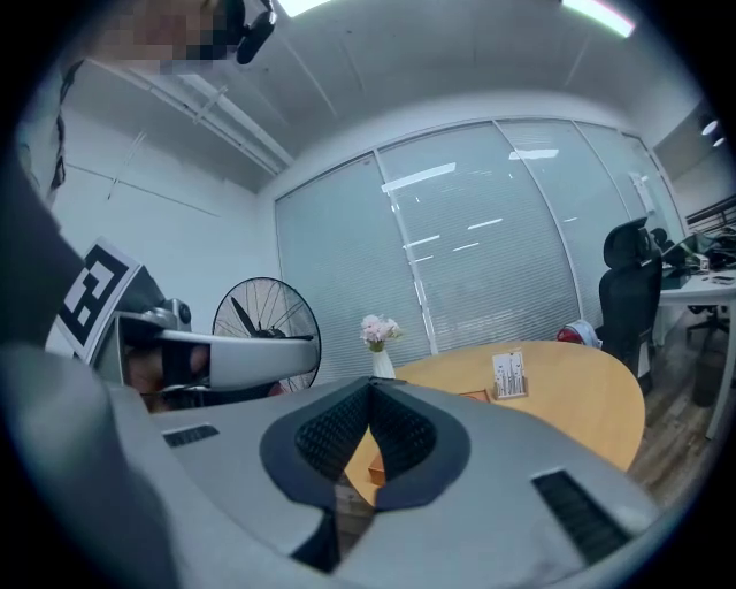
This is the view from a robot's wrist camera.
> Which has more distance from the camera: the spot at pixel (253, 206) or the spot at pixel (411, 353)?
spot at pixel (253, 206)
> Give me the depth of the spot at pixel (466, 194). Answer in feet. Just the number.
3.4
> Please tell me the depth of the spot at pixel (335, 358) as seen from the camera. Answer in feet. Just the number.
4.1
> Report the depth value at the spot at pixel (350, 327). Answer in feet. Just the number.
4.1
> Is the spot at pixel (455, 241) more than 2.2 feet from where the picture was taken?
yes
